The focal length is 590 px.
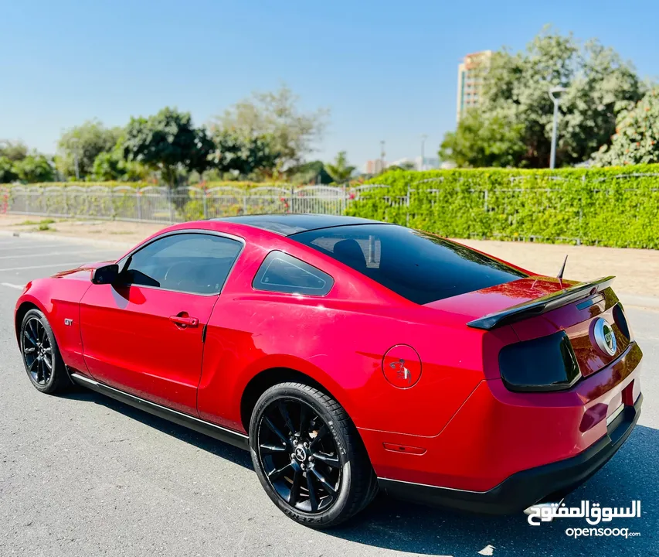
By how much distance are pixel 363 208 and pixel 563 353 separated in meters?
16.4

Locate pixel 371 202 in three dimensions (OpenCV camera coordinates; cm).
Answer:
(133, -237, 1848)

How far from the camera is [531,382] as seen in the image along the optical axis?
240cm

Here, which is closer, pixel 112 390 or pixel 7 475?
pixel 7 475

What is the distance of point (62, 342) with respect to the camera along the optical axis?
4.41m

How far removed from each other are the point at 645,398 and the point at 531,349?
2.70 m

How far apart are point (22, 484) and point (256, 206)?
65.0ft

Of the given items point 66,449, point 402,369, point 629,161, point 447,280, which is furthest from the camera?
point 629,161

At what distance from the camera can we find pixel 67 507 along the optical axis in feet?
10.1

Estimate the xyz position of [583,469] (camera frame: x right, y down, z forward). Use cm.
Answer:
(106, 79, 247)

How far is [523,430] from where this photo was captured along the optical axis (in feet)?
7.70

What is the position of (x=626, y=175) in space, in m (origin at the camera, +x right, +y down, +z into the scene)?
(7.22, -2.51, 14.41)

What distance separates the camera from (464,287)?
309 cm

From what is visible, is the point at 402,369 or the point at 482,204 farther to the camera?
the point at 482,204

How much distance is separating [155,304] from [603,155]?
28508 millimetres

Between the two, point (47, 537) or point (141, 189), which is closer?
point (47, 537)

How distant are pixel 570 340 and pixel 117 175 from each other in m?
57.4

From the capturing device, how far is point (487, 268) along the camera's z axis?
11.6 feet

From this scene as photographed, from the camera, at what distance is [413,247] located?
11.6ft

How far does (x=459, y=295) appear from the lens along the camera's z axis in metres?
2.89

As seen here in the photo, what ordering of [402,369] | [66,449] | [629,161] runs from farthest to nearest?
[629,161], [66,449], [402,369]

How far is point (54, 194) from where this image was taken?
3241 centimetres

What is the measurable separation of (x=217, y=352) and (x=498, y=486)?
5.20ft
